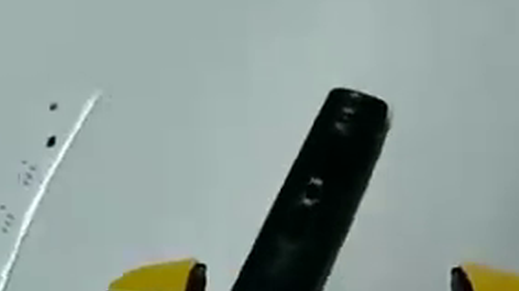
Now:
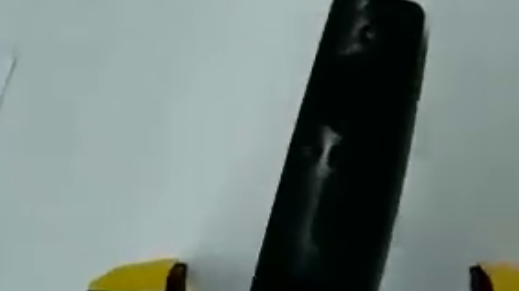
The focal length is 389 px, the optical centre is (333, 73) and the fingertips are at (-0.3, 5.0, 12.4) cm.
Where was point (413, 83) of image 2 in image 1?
[372, 153]
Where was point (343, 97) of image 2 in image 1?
[326, 157]
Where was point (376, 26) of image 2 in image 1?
[353, 114]
